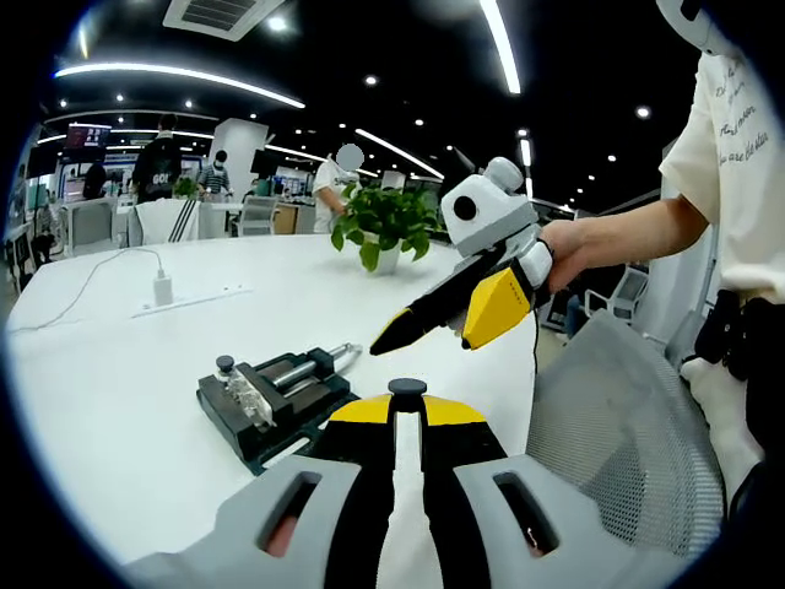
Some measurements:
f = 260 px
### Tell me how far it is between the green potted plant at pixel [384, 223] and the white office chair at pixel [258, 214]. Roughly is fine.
265 cm

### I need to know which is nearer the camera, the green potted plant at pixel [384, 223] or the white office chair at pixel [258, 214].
The green potted plant

